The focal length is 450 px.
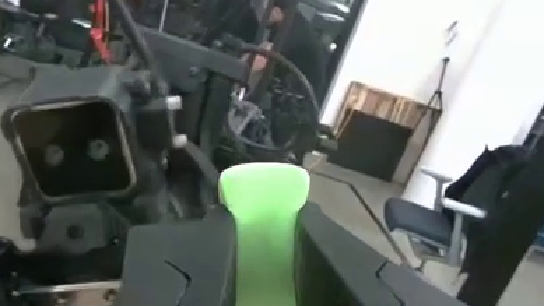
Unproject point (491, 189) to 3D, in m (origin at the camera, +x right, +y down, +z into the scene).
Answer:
(1.224, 0.203, 2.687)

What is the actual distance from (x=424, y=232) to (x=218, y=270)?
2.890 metres

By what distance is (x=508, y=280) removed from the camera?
580 mm

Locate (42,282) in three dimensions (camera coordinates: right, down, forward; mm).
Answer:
(-93, 53, 175)

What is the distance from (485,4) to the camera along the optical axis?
15.509 feet

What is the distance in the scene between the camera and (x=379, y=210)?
4.527 metres

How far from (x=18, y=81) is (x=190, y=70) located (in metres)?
4.944

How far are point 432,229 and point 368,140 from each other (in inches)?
106.03

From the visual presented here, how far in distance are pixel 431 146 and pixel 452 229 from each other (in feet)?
7.339

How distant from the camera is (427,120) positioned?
535.1 centimetres

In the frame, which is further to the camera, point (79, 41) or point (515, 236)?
point (79, 41)

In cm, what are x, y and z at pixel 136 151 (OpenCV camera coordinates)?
(-5.5, -0.1, 17.9)

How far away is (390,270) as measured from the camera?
7.4 centimetres

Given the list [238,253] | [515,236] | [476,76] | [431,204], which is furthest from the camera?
[476,76]

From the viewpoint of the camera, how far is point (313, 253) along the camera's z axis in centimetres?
8.3

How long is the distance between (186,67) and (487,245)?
1.613ft

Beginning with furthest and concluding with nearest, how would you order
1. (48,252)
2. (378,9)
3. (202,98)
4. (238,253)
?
(378,9), (202,98), (48,252), (238,253)

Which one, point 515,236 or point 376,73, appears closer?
point 515,236

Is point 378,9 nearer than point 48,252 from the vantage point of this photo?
No

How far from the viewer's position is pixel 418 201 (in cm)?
338.1

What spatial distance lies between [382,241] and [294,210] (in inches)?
152.77

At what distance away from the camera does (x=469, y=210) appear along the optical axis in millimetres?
2580

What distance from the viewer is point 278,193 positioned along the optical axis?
95 mm
